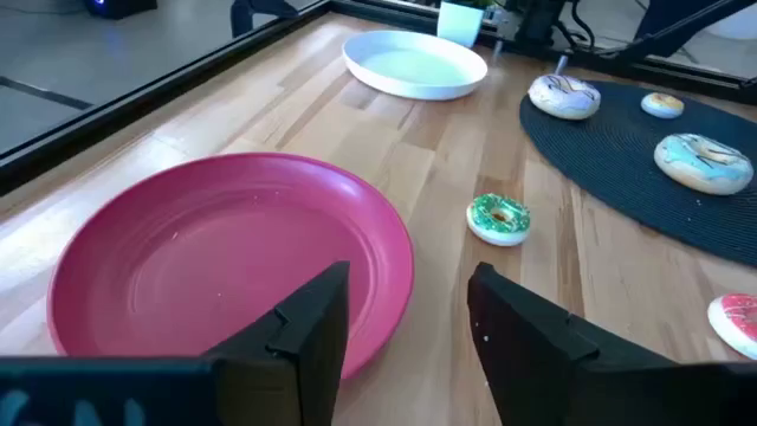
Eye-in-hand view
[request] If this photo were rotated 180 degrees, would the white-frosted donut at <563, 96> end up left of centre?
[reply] yes
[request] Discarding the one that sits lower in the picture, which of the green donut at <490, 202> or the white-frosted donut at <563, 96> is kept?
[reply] the white-frosted donut
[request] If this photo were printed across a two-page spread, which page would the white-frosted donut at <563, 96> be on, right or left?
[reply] right
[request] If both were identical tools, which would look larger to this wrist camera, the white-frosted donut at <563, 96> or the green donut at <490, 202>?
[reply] the green donut
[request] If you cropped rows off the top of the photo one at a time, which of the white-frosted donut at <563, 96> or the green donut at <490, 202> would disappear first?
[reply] the white-frosted donut
